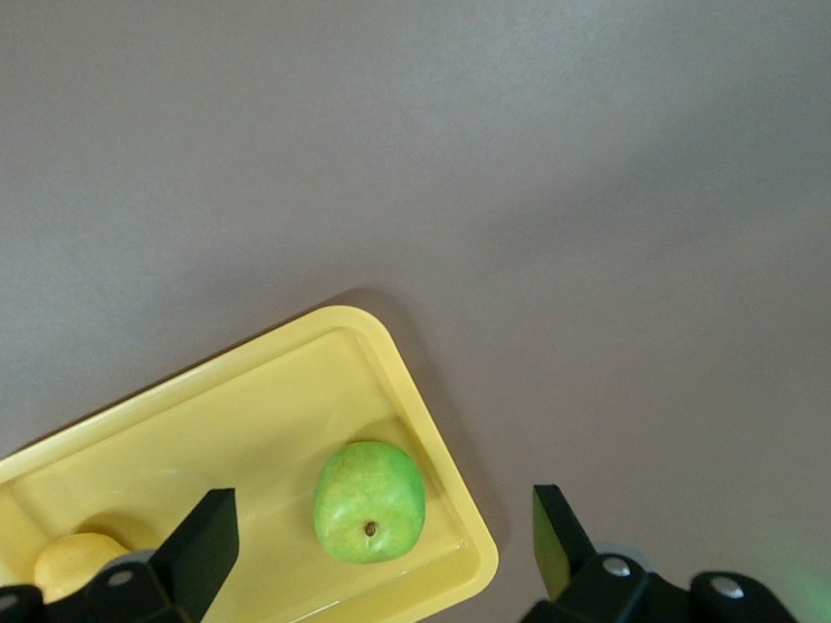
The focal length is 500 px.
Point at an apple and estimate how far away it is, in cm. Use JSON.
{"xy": [370, 506], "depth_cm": 32.2}
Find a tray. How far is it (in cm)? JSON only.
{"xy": [252, 421], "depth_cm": 37.1}
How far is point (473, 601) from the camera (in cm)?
44.0
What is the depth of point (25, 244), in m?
0.33
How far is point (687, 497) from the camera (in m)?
0.43
